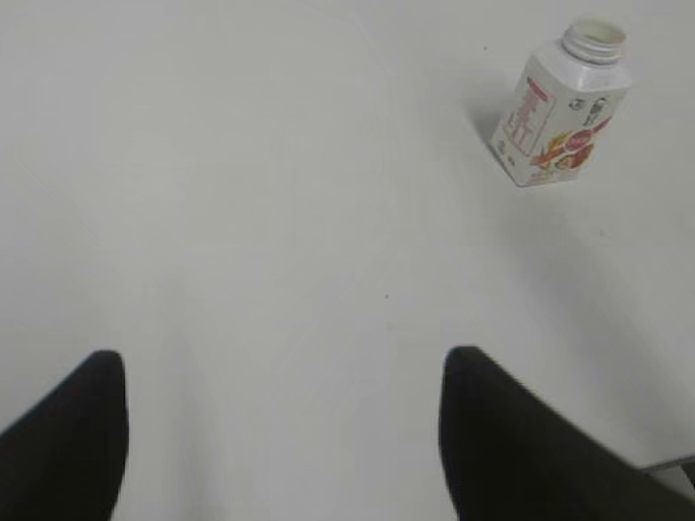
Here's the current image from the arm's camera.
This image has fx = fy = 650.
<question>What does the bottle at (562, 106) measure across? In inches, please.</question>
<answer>About 2.4 in.</answer>
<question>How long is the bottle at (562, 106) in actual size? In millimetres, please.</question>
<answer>About 117 mm.</answer>
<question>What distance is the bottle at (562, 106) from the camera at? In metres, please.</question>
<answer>About 0.414 m.</answer>
